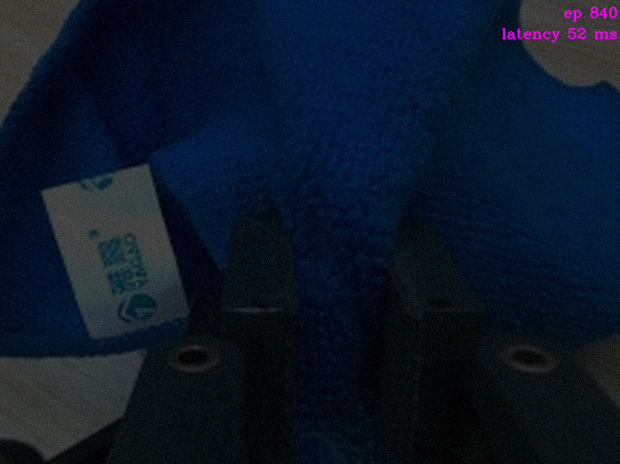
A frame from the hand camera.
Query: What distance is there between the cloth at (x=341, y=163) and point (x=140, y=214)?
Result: The straight-line distance between the cloth at (x=341, y=163) and point (x=140, y=214) is 0.040 meters.
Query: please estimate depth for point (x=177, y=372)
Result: In camera coordinates, point (x=177, y=372) has a depth of 0.065 meters.
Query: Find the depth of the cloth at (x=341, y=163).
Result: The depth of the cloth at (x=341, y=163) is 0.091 meters.
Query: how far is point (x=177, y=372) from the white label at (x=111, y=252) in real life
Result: A string stretched from the white label at (x=111, y=252) to point (x=177, y=372) would measure 0.052 meters.
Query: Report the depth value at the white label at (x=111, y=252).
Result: The camera sees the white label at (x=111, y=252) at a depth of 0.111 meters.
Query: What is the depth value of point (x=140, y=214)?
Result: The camera's distance to point (x=140, y=214) comes out to 0.110 meters.
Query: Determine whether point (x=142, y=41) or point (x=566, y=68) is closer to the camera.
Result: Of point (x=566, y=68) and point (x=142, y=41), the one nearer the lens is point (x=142, y=41).
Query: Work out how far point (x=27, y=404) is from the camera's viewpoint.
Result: The camera's distance to point (x=27, y=404) comes out to 0.159 meters.
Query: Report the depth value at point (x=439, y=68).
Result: Measured from the camera, point (x=439, y=68) is 0.095 meters away.
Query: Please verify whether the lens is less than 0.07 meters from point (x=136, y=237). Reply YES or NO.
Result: NO
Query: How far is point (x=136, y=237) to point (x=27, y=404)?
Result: The direct distance between point (x=136, y=237) and point (x=27, y=404) works out to 0.077 meters.
